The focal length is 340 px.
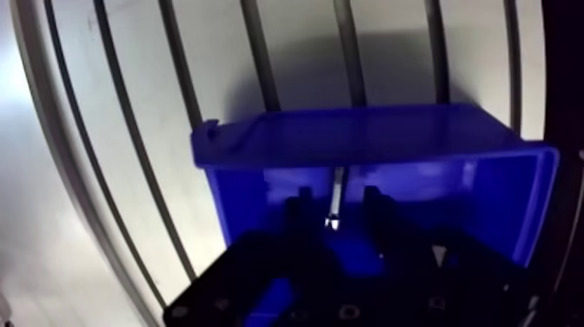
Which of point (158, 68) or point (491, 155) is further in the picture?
point (158, 68)

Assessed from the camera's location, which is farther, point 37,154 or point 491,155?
point 37,154

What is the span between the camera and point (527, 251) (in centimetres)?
12.2

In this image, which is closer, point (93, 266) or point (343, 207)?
point (343, 207)

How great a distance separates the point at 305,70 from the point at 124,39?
118 mm

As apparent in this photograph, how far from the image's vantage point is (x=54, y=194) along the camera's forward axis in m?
0.24

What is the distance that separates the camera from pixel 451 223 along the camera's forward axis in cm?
19.8

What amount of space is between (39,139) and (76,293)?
0.616 feet

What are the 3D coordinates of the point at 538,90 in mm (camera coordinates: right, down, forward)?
(160, -47, 156)

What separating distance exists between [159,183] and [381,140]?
0.533 feet

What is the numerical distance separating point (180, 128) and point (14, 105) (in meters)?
0.16

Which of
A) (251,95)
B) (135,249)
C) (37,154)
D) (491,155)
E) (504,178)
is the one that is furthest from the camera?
(135,249)

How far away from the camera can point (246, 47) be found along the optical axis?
180mm

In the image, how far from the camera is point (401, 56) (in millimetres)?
167

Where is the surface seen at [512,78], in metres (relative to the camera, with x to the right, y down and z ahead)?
(0.143, -0.054, 0.163)

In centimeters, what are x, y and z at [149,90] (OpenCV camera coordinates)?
(-8.4, -5.0, 20.0)

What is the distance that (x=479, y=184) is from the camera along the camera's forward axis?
0.18m

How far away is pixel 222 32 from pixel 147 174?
0.382ft

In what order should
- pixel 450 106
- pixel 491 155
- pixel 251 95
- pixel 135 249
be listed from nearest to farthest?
pixel 491 155 < pixel 450 106 < pixel 251 95 < pixel 135 249

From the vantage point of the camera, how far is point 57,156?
224mm

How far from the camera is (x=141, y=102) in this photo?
204 millimetres

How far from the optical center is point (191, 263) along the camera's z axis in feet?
0.87

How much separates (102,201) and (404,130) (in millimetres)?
235
